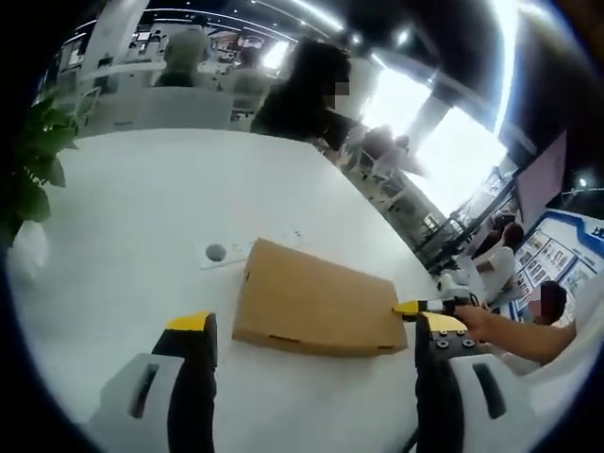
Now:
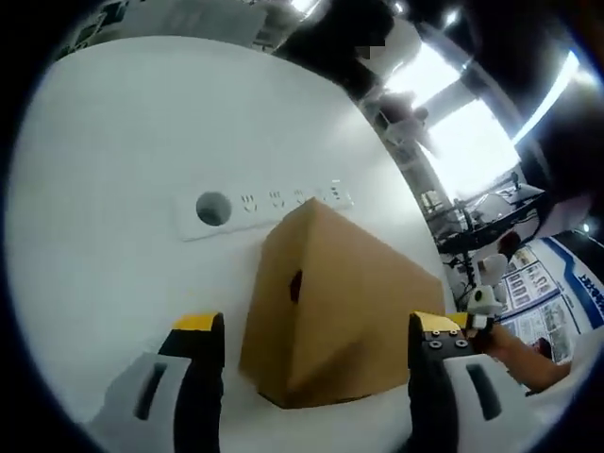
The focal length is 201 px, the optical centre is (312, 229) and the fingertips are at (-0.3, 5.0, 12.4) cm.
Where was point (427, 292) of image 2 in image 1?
[378, 293]
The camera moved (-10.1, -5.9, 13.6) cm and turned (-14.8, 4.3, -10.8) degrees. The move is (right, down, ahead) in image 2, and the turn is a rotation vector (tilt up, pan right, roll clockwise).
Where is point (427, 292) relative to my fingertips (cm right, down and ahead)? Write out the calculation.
In image 1: (378, 293)
Lens distortion: too large to triangulate
Estimated depth ≈ 24.0 cm
Right of the camera ≈ 16.3 cm
Down from the camera ≈ 8.9 cm
Offset = (right, down, depth) − fingertips = (16.3, 8.9, 24.0) − (-0.3, 5.0, 12.4) = (16.6, 3.9, 11.6) cm
Between the fingers? no
